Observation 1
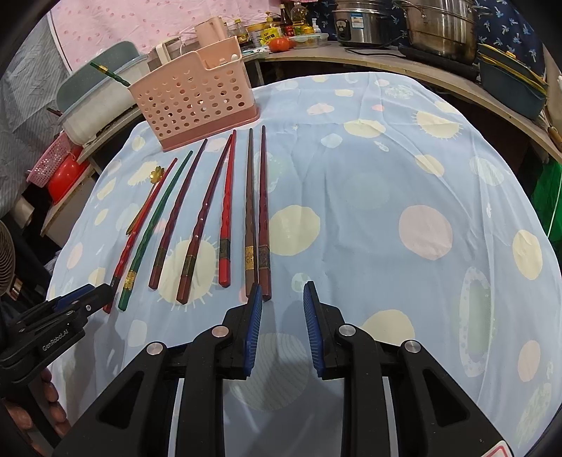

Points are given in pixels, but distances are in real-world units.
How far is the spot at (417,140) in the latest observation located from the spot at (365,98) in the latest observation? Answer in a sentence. They're about 13.6 cm apart.
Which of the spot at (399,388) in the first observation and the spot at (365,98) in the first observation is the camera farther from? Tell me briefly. the spot at (365,98) in the first observation
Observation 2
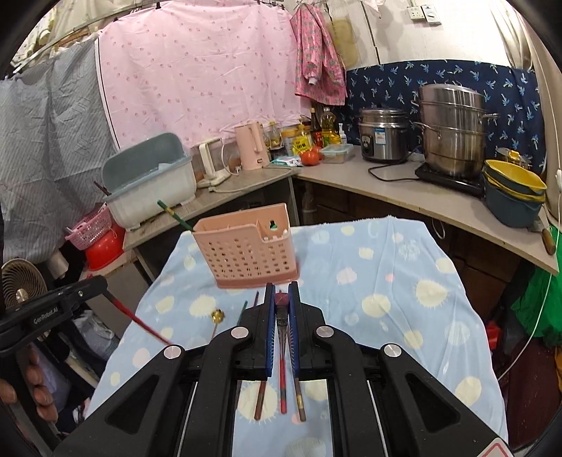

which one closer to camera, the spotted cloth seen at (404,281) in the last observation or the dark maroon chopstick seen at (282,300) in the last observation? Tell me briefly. Going with the dark maroon chopstick.
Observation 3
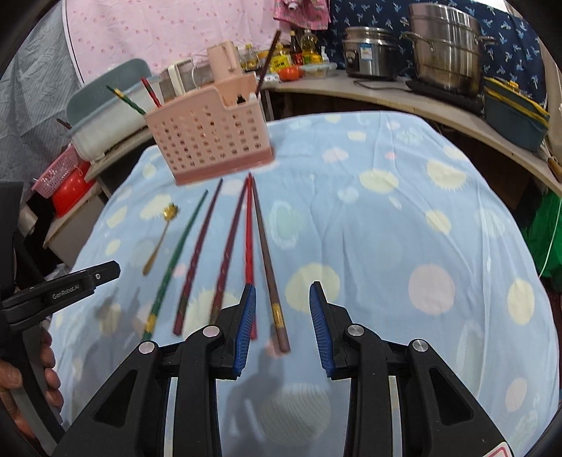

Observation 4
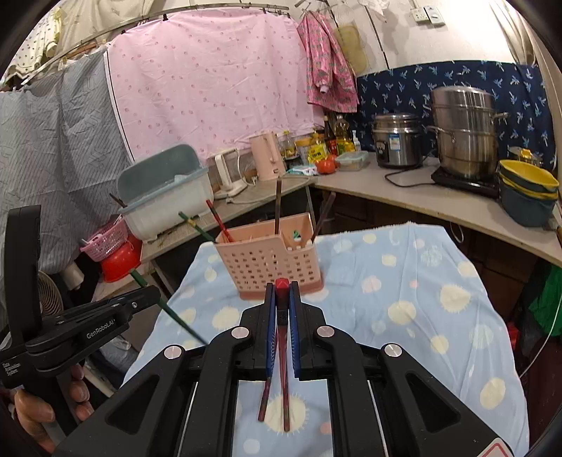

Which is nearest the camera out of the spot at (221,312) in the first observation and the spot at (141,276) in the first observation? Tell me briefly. The spot at (221,312) in the first observation, I think.
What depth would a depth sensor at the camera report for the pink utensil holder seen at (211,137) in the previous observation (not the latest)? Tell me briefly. Around 29.2 cm.
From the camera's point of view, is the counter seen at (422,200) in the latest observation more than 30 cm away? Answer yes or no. Yes.
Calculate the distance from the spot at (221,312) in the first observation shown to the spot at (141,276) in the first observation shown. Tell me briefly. ~9.8 cm
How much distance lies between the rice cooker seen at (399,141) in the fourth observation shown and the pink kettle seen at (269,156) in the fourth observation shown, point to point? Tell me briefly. approx 62.5 cm
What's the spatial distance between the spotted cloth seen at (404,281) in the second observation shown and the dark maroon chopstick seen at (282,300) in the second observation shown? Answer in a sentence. That's roughly 33.4 cm.
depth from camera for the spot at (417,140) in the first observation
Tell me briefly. Roughly 19.4 cm.
